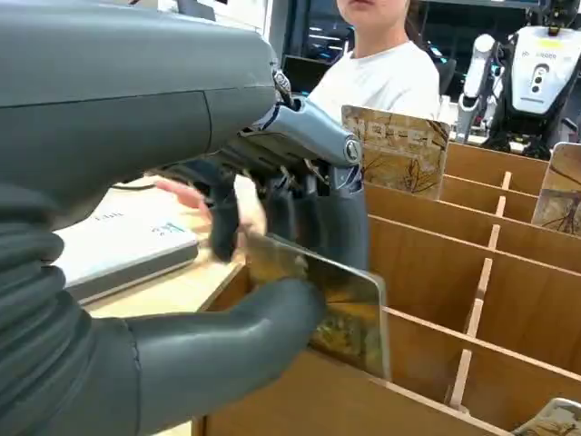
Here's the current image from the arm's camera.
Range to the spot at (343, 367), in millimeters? Maybe 132 millimeters.
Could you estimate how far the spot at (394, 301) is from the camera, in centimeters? The spot at (394, 301) sits about 19.7 centimeters away.
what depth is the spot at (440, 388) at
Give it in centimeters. Close to 14.7 centimeters.
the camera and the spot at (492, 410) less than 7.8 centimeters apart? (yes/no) No.
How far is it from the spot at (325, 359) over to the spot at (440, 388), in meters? 0.052 meters or so.
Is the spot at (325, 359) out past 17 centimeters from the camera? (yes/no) No.
